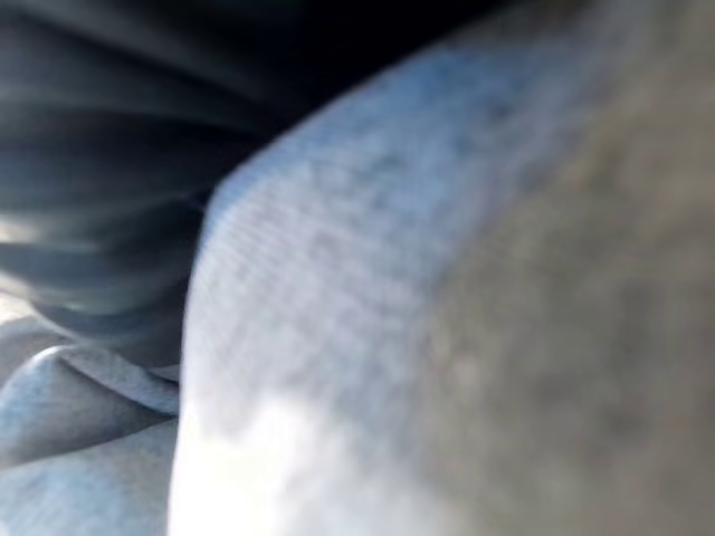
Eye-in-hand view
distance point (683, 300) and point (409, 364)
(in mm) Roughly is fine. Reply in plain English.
The straight-line distance between point (683, 300) and point (409, 364) is 28 mm.
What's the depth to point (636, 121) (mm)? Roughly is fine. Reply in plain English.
Seen from the camera, point (636, 121) lies at a depth of 41 mm.
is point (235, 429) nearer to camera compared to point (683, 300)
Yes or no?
no
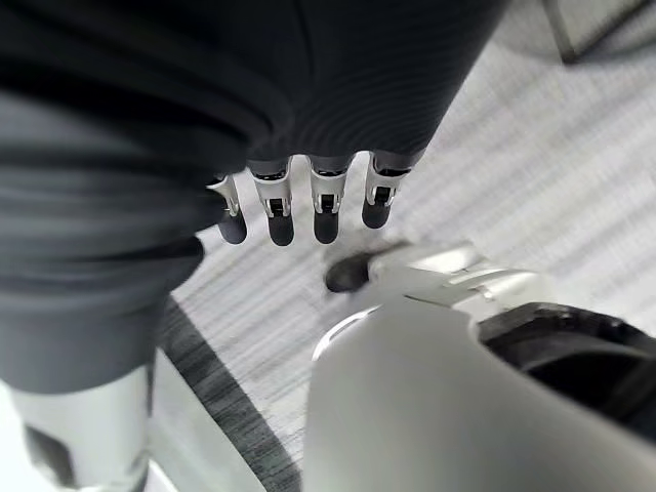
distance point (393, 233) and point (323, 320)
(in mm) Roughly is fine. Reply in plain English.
The straight-line distance between point (393, 233) and point (323, 320) is 217 mm.
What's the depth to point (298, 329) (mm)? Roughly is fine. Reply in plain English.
Seen from the camera, point (298, 329) lies at a depth of 651 mm.
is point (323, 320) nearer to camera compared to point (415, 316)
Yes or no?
no
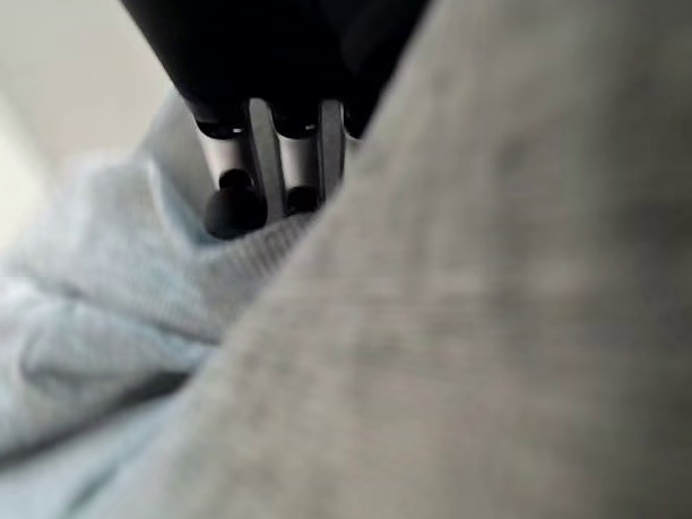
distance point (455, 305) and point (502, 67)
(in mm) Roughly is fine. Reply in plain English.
The straight-line distance between point (455, 305) and point (502, 67) is 57 mm.
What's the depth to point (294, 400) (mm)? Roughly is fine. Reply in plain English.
Seen from the camera, point (294, 400) lies at a depth of 71 mm.
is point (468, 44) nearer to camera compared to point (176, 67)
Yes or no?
no
